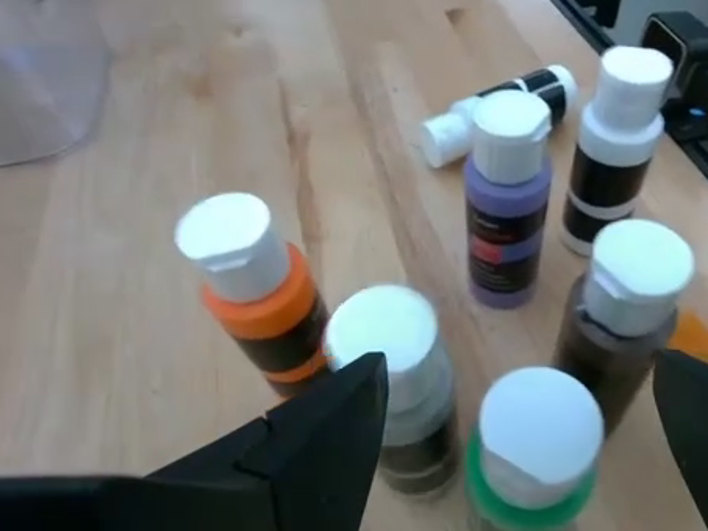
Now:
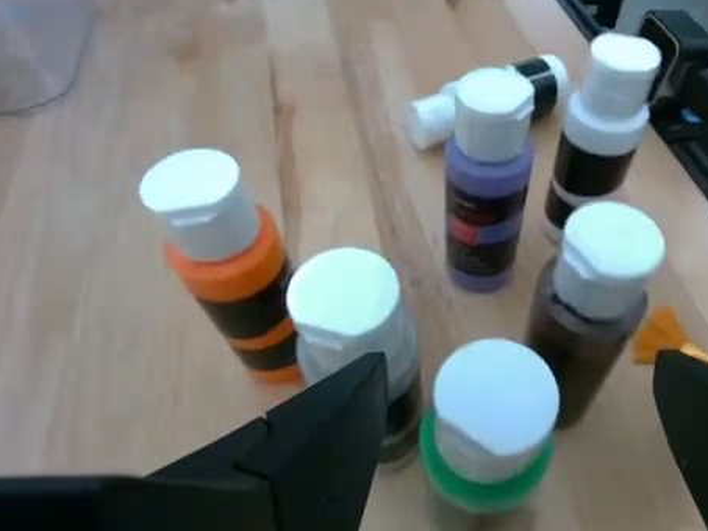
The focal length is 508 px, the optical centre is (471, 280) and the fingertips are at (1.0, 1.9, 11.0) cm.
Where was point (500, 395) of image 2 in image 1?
[545, 424]
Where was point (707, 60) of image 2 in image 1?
out of view
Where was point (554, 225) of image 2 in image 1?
[573, 237]
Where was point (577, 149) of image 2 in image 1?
[594, 162]
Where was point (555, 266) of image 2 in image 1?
[584, 285]
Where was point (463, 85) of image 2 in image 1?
[478, 108]
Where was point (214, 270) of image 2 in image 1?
[250, 310]
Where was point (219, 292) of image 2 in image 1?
[255, 330]
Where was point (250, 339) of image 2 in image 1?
[285, 372]
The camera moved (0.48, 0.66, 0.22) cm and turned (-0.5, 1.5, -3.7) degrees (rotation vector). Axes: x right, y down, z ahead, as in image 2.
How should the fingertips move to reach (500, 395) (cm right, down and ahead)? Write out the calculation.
Match in image 1: (545, 424)
Lens distortion: small
Corrected for the turn = (545, 424) rotated by (0.5, -1.5, 3.7) degrees = (522, 423)
Parallax in y = 423 - 395 = 28 px
Pixels from centre = 423 - 280 = 143 px
Depth = (focal length × move down - pixels from centre × move ahead) / parallax = (508 × 0.66 - 143 × 0.22) / 28 = (335.28 - 31.46) / 28 = 303.82 / 28 = 10.9 cm
Right of the camera = (x - centre x) × depth / focal length = (500 - 471) × 10.9 / 508 = 0.6 cm
Down from the camera = (y - centre y) × depth / focal length = (395 - 280) × 10.9 / 508 = 2.5 cm
Offset = (right, down, depth) - fingertips = (0.6, 2.5, 10.9) - (1.0, 1.9, 11.0) = (-0.4, 0.6, -0.1) cm
Between the fingers? yes
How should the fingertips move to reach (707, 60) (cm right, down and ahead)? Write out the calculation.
Match in image 1: out of view, so can't triangulate
Depth by eye ≈ 29.1 cm
Right of the camera ≈ 13.7 cm
Down from the camera ≈ -12.8 cm
Offset = (right, down, depth) - fingertips = (13.7, -12.8, 29.1) - (1.0, 1.9, 11.0) = (12.7, -14.7, 18.1) cm
Between the fingers? no
